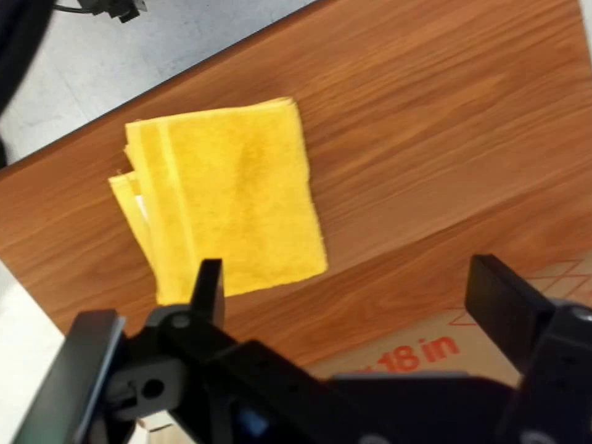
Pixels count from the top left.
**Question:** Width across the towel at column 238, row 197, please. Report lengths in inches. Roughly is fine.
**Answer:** 7 in.

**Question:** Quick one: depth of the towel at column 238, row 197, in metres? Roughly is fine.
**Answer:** 0.41 m.

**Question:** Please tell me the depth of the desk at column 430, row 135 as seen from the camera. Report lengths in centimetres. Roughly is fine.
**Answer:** 42 cm.

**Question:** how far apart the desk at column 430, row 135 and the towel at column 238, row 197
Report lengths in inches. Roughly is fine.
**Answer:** 7 in.

